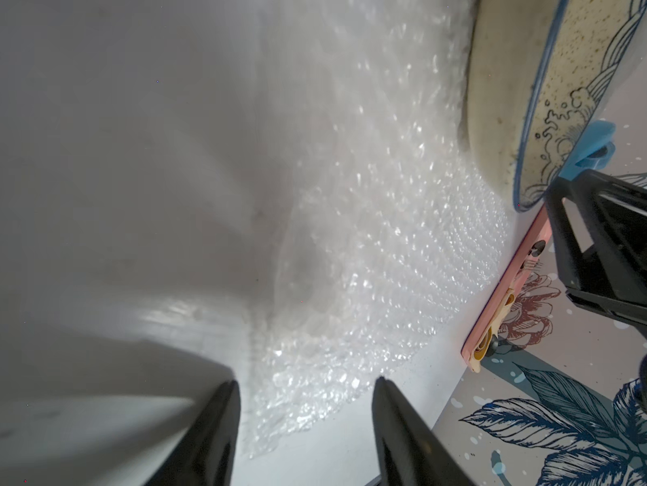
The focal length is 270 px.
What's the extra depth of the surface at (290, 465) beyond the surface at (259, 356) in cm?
5.8
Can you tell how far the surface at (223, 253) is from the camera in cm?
7.5
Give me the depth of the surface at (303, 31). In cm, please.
6.4
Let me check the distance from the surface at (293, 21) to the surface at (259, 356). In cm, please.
9.9
